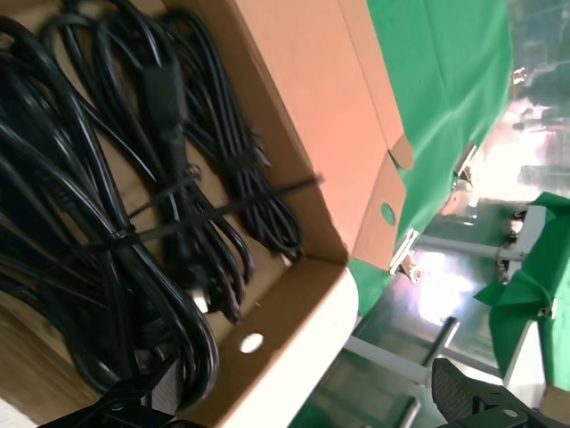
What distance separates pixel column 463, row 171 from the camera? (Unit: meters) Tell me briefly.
The camera is 0.564 metres from pixel column 463, row 171.
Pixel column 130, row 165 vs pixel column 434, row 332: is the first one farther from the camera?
No
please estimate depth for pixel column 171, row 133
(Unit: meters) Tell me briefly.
I'd estimate 0.193 metres.
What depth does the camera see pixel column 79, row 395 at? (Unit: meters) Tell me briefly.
Roughly 0.210 metres from the viewpoint.
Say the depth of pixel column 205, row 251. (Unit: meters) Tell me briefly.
Approximately 0.207 metres.
